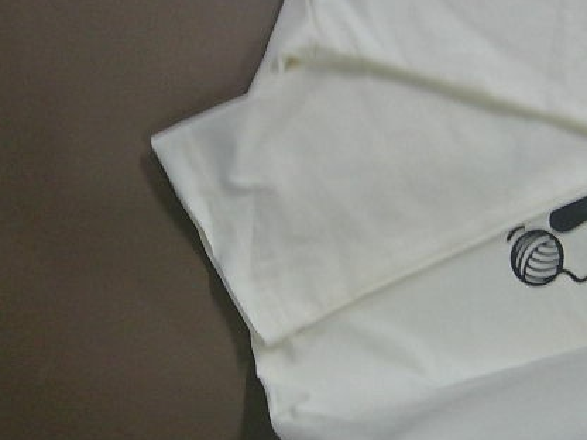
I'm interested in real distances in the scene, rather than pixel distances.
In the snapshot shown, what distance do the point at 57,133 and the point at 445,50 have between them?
0.660ft

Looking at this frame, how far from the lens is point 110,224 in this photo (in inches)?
12.82

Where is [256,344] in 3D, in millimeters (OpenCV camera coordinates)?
(-19, 63, 334)

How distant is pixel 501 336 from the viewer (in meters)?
0.342

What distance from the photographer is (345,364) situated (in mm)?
335

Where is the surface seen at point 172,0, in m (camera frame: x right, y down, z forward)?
(-0.060, -0.110, 0.327)

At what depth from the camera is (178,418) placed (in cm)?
33.2

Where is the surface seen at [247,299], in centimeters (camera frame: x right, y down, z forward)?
(-2.3, 4.0, 33.1)

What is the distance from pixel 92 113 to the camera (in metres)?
0.323

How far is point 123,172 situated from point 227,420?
135 millimetres

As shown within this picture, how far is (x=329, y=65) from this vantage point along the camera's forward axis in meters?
0.335

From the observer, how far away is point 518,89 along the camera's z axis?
344 millimetres

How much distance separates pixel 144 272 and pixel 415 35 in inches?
7.26

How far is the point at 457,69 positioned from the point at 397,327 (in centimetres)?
13.8

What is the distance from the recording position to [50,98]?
0.321 metres

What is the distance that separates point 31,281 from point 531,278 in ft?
0.831

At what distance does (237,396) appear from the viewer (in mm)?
335

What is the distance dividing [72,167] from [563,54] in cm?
26.3
